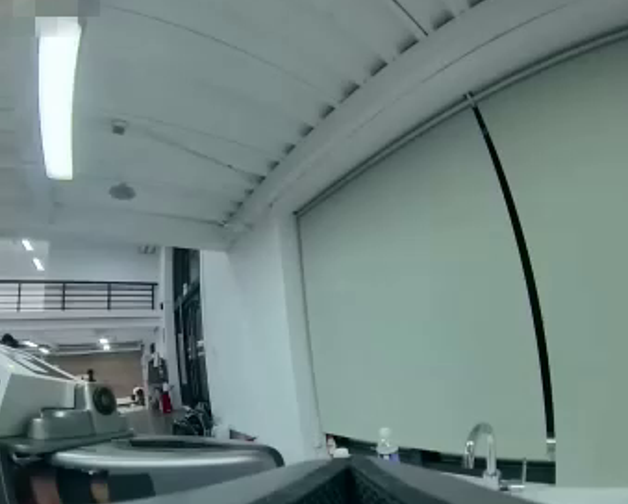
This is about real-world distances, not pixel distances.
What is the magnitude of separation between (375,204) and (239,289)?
186.2 cm

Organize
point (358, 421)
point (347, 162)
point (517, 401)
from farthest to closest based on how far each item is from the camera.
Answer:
point (347, 162), point (358, 421), point (517, 401)

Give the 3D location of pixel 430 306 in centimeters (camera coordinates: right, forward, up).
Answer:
(69.7, 155.2, -30.9)

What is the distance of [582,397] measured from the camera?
80.9cm

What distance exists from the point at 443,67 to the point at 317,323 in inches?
80.76

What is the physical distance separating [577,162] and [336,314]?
1.858 metres

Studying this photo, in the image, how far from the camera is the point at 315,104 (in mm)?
2034

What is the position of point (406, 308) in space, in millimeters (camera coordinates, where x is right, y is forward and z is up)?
(588, 1679, -346)

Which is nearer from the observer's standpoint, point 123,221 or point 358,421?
point 358,421

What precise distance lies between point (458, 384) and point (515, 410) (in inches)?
13.83

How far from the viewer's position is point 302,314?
2.451 metres

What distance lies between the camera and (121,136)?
1948 millimetres

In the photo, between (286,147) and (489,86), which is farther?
(286,147)

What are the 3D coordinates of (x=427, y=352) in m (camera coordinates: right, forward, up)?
(0.682, 1.511, -0.593)

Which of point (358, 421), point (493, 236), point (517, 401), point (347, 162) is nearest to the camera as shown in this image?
point (517, 401)

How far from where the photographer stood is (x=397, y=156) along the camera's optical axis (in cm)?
192.7

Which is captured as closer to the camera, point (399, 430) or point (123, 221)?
point (399, 430)

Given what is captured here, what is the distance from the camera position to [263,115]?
2079mm

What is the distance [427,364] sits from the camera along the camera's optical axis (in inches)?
58.94

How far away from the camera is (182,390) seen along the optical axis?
18.083ft

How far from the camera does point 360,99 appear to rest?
1.884 m

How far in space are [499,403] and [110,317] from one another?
666.7cm

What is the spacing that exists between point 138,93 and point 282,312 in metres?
1.966
